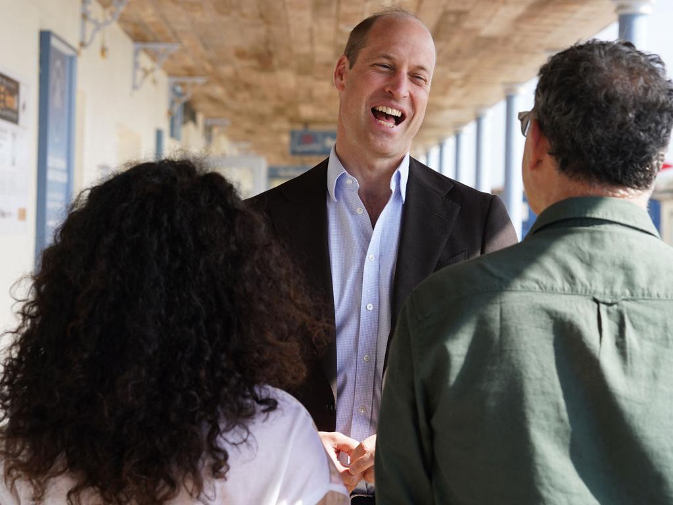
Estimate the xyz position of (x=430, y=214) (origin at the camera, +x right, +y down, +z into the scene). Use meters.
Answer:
(0.23, -0.10, 1.97)

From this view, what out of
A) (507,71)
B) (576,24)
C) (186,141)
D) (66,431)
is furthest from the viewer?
(186,141)

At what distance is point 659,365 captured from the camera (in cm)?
113

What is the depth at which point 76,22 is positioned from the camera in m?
6.02

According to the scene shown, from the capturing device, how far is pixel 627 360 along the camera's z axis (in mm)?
1126

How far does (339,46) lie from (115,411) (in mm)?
7101

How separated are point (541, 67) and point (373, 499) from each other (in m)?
1.00

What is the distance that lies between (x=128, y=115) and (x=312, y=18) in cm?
225

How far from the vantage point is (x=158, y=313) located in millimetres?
1115

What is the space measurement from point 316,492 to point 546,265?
479mm

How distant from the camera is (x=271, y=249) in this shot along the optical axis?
49.5 inches

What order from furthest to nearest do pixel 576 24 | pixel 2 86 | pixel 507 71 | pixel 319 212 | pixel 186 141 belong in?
pixel 186 141 > pixel 507 71 > pixel 576 24 > pixel 2 86 > pixel 319 212

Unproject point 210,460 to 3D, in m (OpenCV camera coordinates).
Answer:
(-0.18, 0.30, 1.12)

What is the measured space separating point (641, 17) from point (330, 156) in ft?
15.7

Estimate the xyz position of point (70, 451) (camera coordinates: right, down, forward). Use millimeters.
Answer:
(-372, 278, 1108)

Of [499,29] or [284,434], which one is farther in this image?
[499,29]

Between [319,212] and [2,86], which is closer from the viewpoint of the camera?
[319,212]

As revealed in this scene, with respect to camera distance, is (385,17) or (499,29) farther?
(499,29)

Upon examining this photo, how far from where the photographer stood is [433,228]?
6.37 feet

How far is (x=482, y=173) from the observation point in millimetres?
13578

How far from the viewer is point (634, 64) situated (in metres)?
1.16

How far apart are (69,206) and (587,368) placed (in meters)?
0.83

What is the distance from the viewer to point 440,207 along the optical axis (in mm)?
1987
